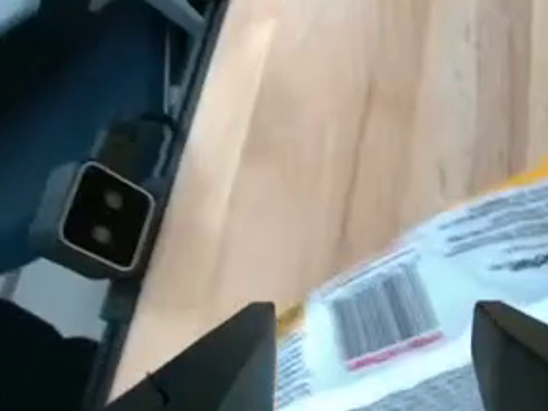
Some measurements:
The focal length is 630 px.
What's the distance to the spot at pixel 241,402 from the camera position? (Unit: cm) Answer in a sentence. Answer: The spot at pixel 241,402 has a depth from the camera of 7.6 centimeters.
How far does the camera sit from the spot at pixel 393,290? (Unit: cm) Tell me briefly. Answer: The spot at pixel 393,290 sits 18.1 centimeters from the camera.
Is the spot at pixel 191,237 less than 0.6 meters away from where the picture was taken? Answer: Yes.
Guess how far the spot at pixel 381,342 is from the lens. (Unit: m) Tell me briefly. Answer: The depth of the spot at pixel 381,342 is 0.174 meters.
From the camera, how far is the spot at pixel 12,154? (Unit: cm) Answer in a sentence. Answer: The spot at pixel 12,154 lies at roughly 117.1 centimeters from the camera.
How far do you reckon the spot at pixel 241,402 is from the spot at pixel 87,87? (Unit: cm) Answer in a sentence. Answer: The 3D distance between the spot at pixel 241,402 and the spot at pixel 87,87 comes to 111.2 centimeters.
